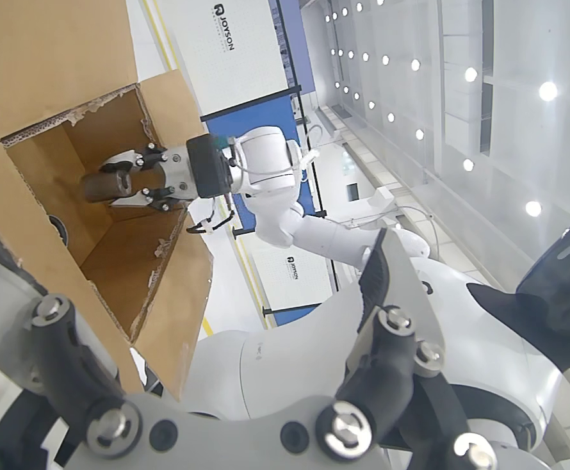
[request] Which sits in front relative to the camera, the spot at [219, 84] or the spot at [322, 341]?
[reply] spot at [322, 341]
[request] What's the 3D distance the spot at [526, 415] to the spot at [322, 341] in m? Digits only.
[reply] 0.27
[request] How far does the camera sit from the spot at [482, 256] in m? Digits only.
[reply] 5.77
[request] Which is further into the scene, the spot at [264, 282] or the spot at [268, 34]?
[reply] spot at [264, 282]
